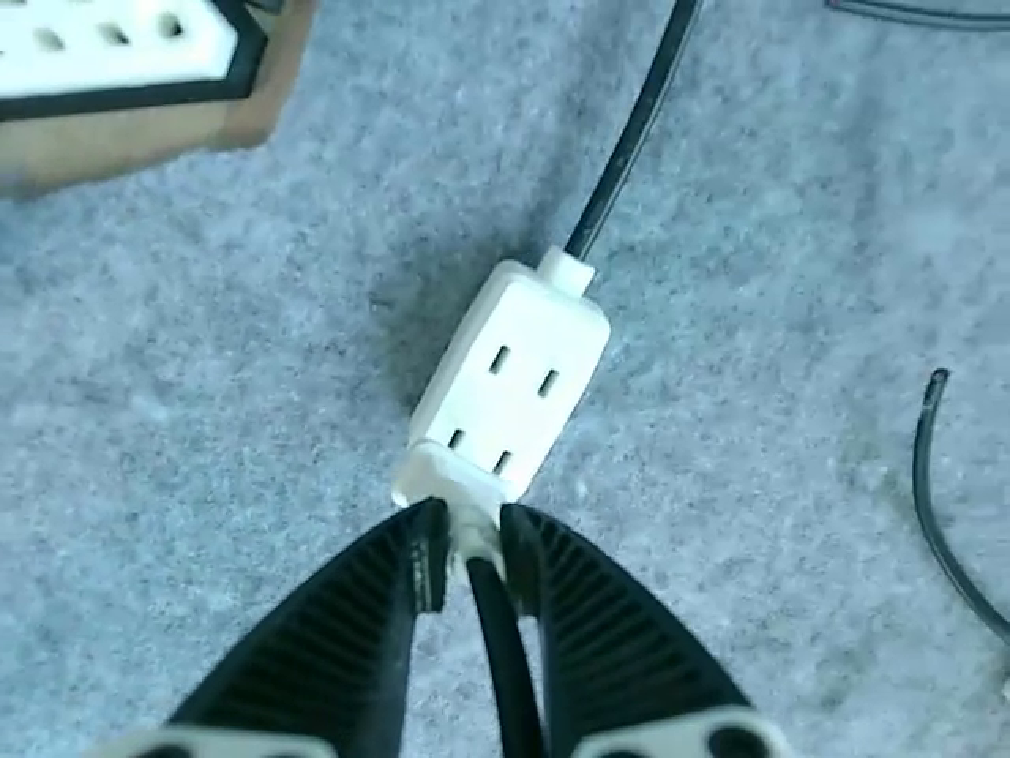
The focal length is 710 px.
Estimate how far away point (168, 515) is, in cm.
16.8
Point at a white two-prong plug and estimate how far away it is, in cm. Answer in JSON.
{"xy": [450, 480], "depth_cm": 14.5}
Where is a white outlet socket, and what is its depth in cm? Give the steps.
Position in the image: (508, 387)
Edges: (467, 460), (574, 259)
Size in pixels = √((574 - 467)² + (460 - 259)²) = 228 px
Real size ≈ 4.8 cm
Depth = focal length × real size / size in pixels = 710 × 4.8 / 228 = 14.9 cm
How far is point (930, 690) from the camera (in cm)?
23.0
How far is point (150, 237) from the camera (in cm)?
14.4
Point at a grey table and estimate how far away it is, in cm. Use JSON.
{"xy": [789, 474], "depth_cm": 19.0}
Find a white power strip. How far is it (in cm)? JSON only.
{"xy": [95, 45], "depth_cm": 12.0}
